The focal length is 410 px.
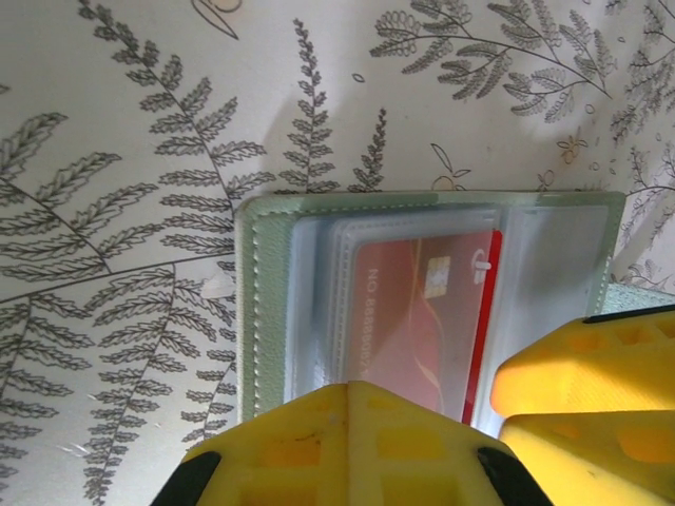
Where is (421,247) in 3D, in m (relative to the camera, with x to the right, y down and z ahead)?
(0.021, -0.002, 0.106)

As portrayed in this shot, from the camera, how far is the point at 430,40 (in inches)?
4.06

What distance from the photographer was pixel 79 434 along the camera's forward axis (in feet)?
0.269

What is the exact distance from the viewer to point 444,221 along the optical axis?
110 millimetres

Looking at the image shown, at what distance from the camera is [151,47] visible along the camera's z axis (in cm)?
7.2

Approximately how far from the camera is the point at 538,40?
0.124 meters

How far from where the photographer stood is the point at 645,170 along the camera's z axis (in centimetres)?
18.3

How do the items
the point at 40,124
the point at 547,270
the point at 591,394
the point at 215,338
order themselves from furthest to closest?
the point at 547,270
the point at 591,394
the point at 215,338
the point at 40,124

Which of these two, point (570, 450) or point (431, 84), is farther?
point (431, 84)

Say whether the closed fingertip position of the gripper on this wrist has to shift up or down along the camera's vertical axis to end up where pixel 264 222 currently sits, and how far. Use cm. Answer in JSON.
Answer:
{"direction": "up", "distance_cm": 4.1}

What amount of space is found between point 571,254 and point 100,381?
15.6 centimetres

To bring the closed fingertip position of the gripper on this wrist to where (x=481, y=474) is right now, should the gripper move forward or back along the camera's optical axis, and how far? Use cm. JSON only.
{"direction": "back", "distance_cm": 3.7}

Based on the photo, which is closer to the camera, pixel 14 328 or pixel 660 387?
pixel 14 328

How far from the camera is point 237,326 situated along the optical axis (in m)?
0.091

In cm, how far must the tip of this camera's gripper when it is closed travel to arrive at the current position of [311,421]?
2.2

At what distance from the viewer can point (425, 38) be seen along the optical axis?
0.102m

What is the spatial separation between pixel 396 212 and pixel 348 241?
0.020 m

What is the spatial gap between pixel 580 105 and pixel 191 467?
160 millimetres

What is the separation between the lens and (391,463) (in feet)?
0.198

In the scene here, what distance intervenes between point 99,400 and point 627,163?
0.668 ft

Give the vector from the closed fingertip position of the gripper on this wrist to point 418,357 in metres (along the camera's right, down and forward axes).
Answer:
(0.020, -0.005, 0.021)

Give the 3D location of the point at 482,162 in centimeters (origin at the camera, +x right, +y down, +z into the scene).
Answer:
(4.3, -2.8, 12.5)

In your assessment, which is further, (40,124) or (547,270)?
(547,270)

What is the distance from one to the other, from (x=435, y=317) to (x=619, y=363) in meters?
0.050

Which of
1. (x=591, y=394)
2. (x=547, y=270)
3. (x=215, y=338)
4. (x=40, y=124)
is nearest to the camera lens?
(x=40, y=124)

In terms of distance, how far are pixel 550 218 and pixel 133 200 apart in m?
0.129

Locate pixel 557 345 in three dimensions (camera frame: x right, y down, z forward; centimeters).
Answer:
(6.4, 2.7, 12.1)
